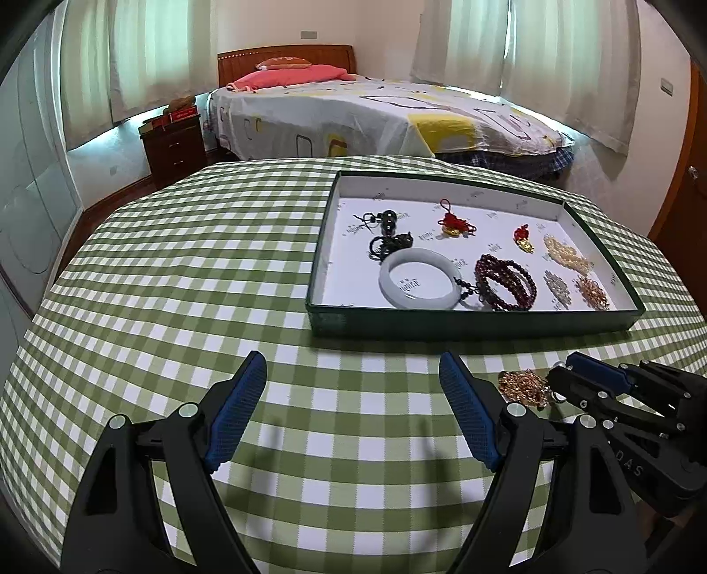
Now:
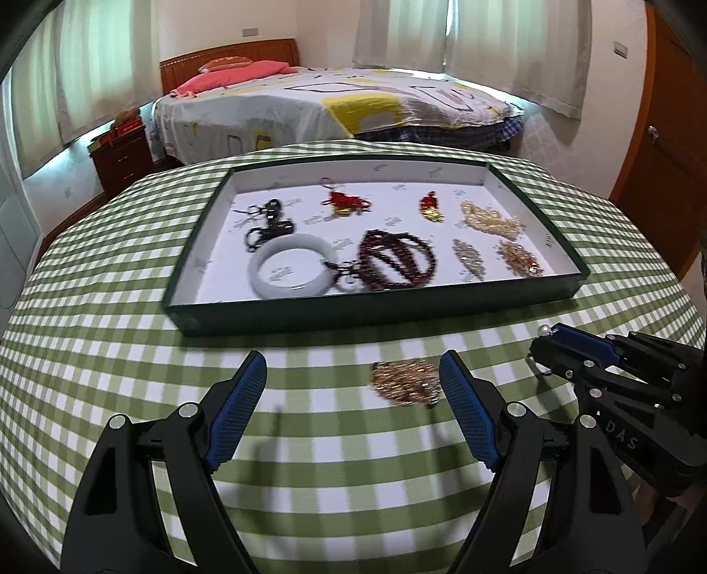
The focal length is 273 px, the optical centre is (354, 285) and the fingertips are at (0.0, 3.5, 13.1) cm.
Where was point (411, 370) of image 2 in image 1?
[530, 379]
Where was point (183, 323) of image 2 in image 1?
[322, 323]
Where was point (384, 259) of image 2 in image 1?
[500, 282]
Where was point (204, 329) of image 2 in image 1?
[343, 332]
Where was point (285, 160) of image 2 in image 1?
[394, 173]
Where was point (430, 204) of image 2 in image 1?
[523, 236]
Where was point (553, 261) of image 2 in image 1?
[615, 297]
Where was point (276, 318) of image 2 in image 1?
[410, 327]
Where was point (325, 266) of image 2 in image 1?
[456, 283]
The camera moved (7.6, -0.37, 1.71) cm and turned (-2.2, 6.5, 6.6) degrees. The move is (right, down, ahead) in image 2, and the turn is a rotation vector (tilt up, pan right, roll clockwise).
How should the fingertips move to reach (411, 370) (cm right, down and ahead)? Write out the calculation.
In image 1: (530, 379)
Lens distortion: too large to triangulate
Depth ≈ 14.9 cm
Right of the camera ≈ 3.3 cm
Down from the camera ≈ 4.9 cm
Offset = (right, down, depth) − fingertips = (3.3, 4.9, 14.9) − (0.0, 3.5, 13.1) = (3.3, 1.4, 1.8) cm
If I closed now, would that point be between the fingertips? no
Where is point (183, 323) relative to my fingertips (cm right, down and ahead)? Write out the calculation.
In image 1: (322, 323)
Lens distortion: too large to triangulate
Depth ≈ 15.1 cm
Right of the camera ≈ -11.1 cm
Down from the camera ≈ 2.5 cm
Offset = (right, down, depth) − fingertips = (-11.1, 2.5, 15.1) − (0.0, 3.5, 13.1) = (-11.1, -1.0, 2.0) cm
If I closed now, would that point be between the fingertips? no
